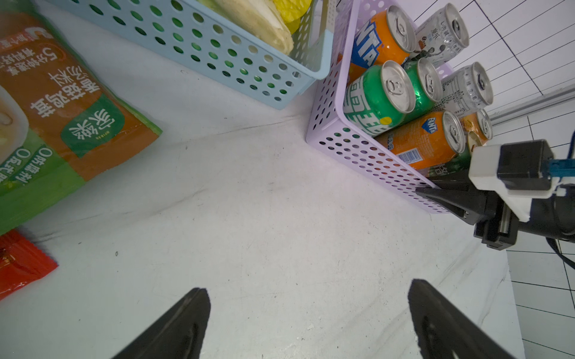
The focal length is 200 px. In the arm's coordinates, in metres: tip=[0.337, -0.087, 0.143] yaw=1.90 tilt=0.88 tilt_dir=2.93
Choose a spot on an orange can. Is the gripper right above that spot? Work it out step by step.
Orange can: at (428, 141)
Where the gripper would land: (229, 264)
Gap right in the image: about 0.214 m
Gap up in the image: about 0.136 m
Image right, in the arm's axes = (cos(yaw), sin(yaw)) = (cos(1.90), sin(1.90)) = (-0.323, 0.946)
Image up, in the arm's axes = (-sin(yaw), cos(yaw)) = (-0.946, -0.323)
Move = gap right * image right + gap up * image up = 0.214 * (-0.323, 0.946) + 0.136 * (-0.946, -0.323) = (-0.198, 0.159) m
New position = tip + move = (0.337, -0.087) + (-0.198, 0.159) = (0.139, 0.072) m
Length of the move = sqrt((-0.198)^2 + 0.159^2) = 0.254 m
Lined up (within 0.02 m)? 0.254 >= 0.02, so no
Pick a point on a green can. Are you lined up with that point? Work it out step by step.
Green can: at (380, 95)
Where the gripper would land: (229, 264)
Gap right in the image: about 0.126 m
Gap up in the image: about 0.168 m
Image right, in the arm's axes = (cos(yaw), sin(yaw)) = (cos(1.90), sin(1.90)) = (-0.323, 0.946)
Image up, in the arm's axes = (-sin(yaw), cos(yaw)) = (-0.946, -0.323)
Move = gap right * image right + gap up * image up = 0.126 * (-0.323, 0.946) + 0.168 * (-0.946, -0.323) = (-0.200, 0.065) m
New position = tip + move = (0.337, -0.087) + (-0.200, 0.065) = (0.137, -0.022) m
Length of the move = sqrt((-0.200)^2 + 0.065^2) = 0.210 m
Lined up (within 0.02 m)? 0.210 >= 0.02, so no
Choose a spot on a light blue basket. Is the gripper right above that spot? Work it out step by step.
Light blue basket: at (176, 27)
Where the gripper would land: (229, 264)
Gap right in the image: about -0.071 m
Gap up in the image: about 0.180 m
Image right, in the arm's axes = (cos(yaw), sin(yaw)) = (cos(1.90), sin(1.90)) = (-0.323, 0.946)
Image up, in the arm's axes = (-sin(yaw), cos(yaw)) = (-0.946, -0.323)
Move = gap right * image right + gap up * image up = -0.071 * (-0.323, 0.946) + 0.180 * (-0.946, -0.323) = (-0.147, -0.125) m
New position = tip + move = (0.337, -0.087) + (-0.147, -0.125) = (0.190, -0.212) m
Length of the move = sqrt((-0.147)^2 + (-0.125)^2) = 0.193 m
Lined up (within 0.02 m)? 0.193 >= 0.02, so no
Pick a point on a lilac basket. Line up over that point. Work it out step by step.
Lilac basket: at (334, 135)
Where the gripper would land: (229, 264)
Gap right in the image: about 0.096 m
Gap up in the image: about 0.133 m
Image right, in the arm's axes = (cos(yaw), sin(yaw)) = (cos(1.90), sin(1.90)) = (-0.323, 0.946)
Image up, in the arm's axes = (-sin(yaw), cos(yaw)) = (-0.946, -0.323)
Move = gap right * image right + gap up * image up = 0.096 * (-0.323, 0.946) + 0.133 * (-0.946, -0.323) = (-0.157, 0.048) m
New position = tip + move = (0.337, -0.087) + (-0.157, 0.048) = (0.180, -0.039) m
Length of the move = sqrt((-0.157)^2 + 0.048^2) = 0.164 m
Lined up already (within 0.02 m)? 0.164 >= 0.02, so no
